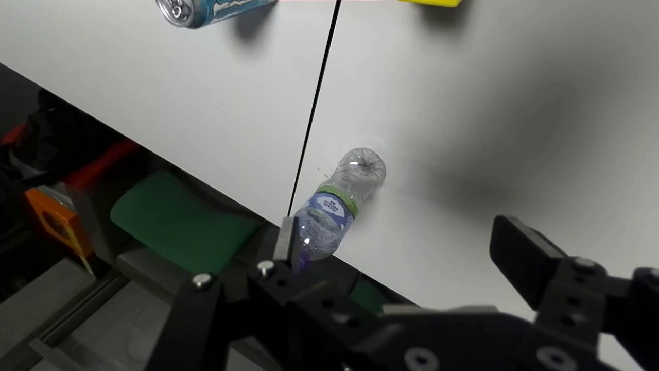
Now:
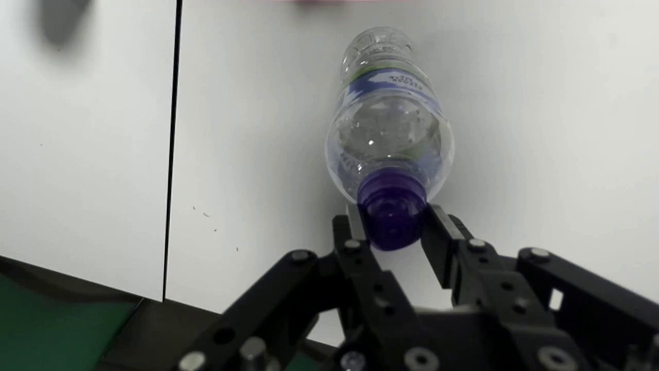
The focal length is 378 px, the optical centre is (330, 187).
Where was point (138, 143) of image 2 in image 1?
[288, 115]
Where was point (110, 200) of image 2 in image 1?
[261, 151]
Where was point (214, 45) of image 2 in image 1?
[356, 52]
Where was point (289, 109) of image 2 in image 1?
[406, 109]
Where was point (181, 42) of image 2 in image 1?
[331, 47]
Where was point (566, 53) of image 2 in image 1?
out of view
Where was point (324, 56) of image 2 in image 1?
[442, 72]
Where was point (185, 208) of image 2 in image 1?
[312, 168]
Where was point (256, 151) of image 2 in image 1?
[373, 137]
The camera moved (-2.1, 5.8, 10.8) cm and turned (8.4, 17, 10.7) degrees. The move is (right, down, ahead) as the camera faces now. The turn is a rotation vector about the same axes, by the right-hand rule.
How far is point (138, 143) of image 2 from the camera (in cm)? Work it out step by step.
Match in image 1: (288, 115)
Lens distortion: small
Without the rotation = (288, 115) rotated by (-8.4, -17, -10.7) degrees = (160, 188)
Disparity in y = 188 − 143 = 45 px
Pixels from centre = 188 − 187 = 1 px
Depth = (focal length × move down − pixels from centre × move ahead) / disparity = (378 × 5.8 − 1 × 10.8) / 45 = (2192.4 − 10.8) / 45 = 2181.6 / 45 = 48.5 cm
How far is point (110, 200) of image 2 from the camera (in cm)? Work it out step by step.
Match in image 1: (261, 151)
Lens distortion: small
Without the rotation = (261, 151) rotated by (-8.4, -17, -10.7) degrees = (134, 232)
Disparity in y = 232 − 200 = 32 px
Pixels from centre = 232 − 187 = 45 px
Depth = (focal length × move down − pixels from centre × move ahead) / disparity = (378 × 5.8 − 45 × 10.8) / 32 = (2192.4 − 486) / 32 = 1706.4 / 32 = 53.3 cm
